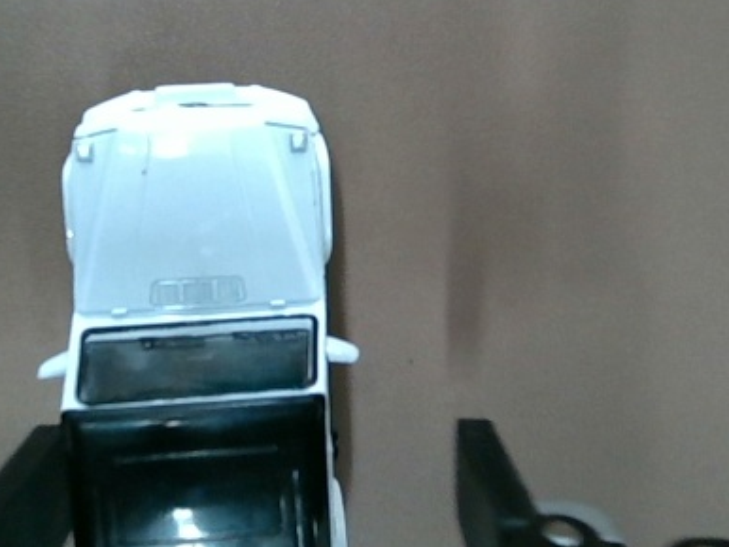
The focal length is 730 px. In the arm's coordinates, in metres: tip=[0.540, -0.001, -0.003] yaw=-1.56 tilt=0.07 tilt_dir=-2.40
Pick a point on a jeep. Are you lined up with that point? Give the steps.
Jeep: pixel (199, 332)
Going straight down, the gripper lands at: (267, 444)
Gap right in the image ~ -0.011 m
Gap up in the image ~ 0.037 m
Image right, in the arm's axes = (cos(yaw), sin(yaw)) = (cos(-1.56), sin(-1.56)) = (0.011, -1.000)
Image up, in the arm's axes = (-sin(yaw), cos(yaw)) = (1.000, 0.011)
Move = gap right * image right + gap up * image up = -0.011 * (0.011, -1.000) + 0.037 * (1.000, 0.011) = (0.037, 0.011) m
New position = tip + move = (0.540, -0.001) + (0.037, 0.011) = (0.577, 0.010) m
Length of the move = sqrt(0.037**2 + 0.011**2) = 0.039 m
Lined up (within 0.02 m)? 0.039 >= 0.02, so no
